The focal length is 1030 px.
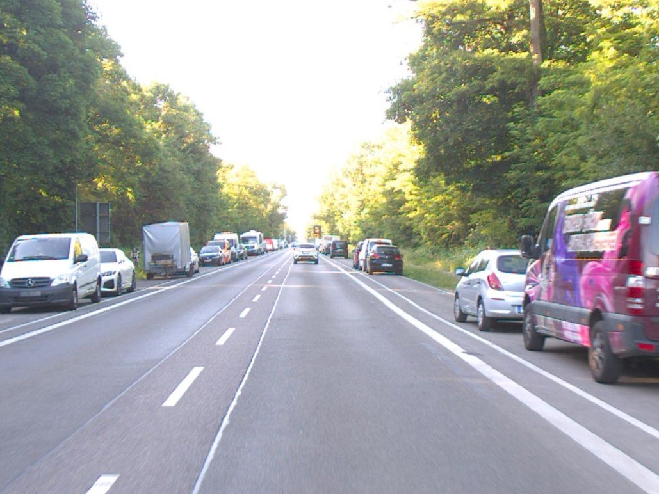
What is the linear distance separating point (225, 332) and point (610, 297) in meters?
7.88

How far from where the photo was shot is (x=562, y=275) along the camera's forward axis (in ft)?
45.8

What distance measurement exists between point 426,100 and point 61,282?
83.3 feet

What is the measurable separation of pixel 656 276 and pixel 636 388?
1.29m

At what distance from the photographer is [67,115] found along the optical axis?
147 feet

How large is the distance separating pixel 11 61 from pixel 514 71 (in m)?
21.3

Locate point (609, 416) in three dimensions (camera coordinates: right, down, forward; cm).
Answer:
(258, 148, 954)

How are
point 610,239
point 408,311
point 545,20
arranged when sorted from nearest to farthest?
point 610,239
point 408,311
point 545,20

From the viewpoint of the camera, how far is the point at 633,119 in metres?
28.3

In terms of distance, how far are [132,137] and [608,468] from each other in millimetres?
51161

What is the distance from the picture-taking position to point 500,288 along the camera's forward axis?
18965 mm

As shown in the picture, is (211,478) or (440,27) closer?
(211,478)

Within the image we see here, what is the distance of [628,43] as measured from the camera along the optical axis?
42.9m

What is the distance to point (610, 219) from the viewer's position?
1203 centimetres

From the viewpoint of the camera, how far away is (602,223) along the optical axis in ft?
40.7

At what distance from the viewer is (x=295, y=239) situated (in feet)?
248

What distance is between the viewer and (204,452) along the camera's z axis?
7.56 metres

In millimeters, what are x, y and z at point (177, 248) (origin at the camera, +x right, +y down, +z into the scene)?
(-7106, 61, 48124)

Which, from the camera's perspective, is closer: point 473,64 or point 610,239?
point 610,239

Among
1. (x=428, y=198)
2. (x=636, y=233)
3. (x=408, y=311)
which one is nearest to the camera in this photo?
(x=636, y=233)

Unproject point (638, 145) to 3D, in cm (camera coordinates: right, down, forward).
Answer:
(870, -273, 2912)

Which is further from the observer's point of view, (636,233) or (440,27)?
(440,27)

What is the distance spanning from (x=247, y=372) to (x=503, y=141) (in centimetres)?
3661
